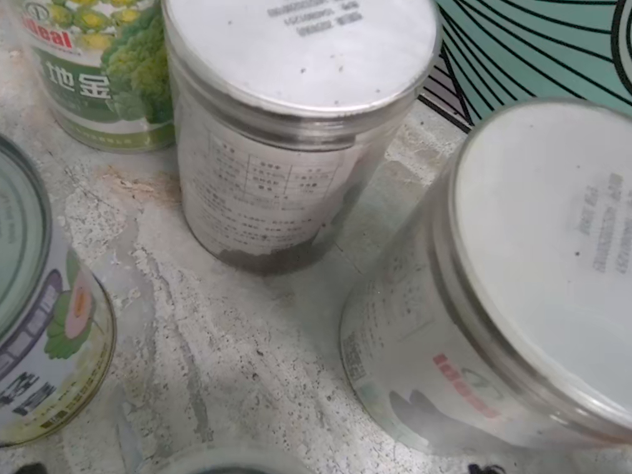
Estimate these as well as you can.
[request] Does the spot at [146, 19] or the spot at [609, 47] sit farther from the camera?
[reply] spot at [609, 47]
[request] Depth estimate for the spot at [470, 201], please. (in cm)
[reply] 11.4
[request] The spot at [347, 8] and the spot at [17, 183]: which of them is farther from the lens?
[reply] spot at [347, 8]
[request] I'd like the distance from the camera to the spot at [211, 443]. (in cm)
[reply] 15.5
[request] depth from camera for the spot at [306, 371]
(in cm)
[reply] 17.8
